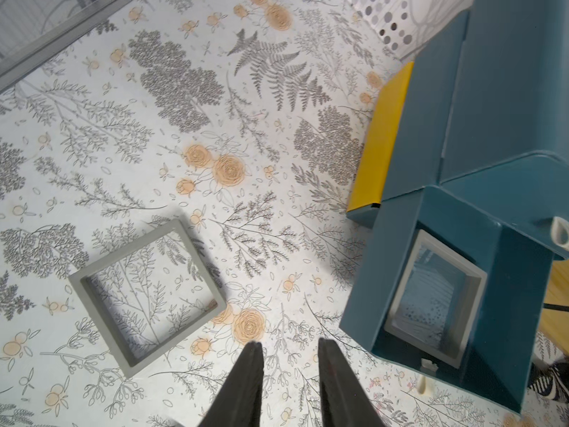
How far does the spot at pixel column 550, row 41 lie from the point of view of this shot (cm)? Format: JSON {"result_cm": 15.7}
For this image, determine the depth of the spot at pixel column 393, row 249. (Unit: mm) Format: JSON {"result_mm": 222}
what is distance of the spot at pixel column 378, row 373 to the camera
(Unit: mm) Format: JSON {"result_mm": 324}
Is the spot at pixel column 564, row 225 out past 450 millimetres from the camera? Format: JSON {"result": false}
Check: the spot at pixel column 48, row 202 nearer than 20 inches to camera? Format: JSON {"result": true}
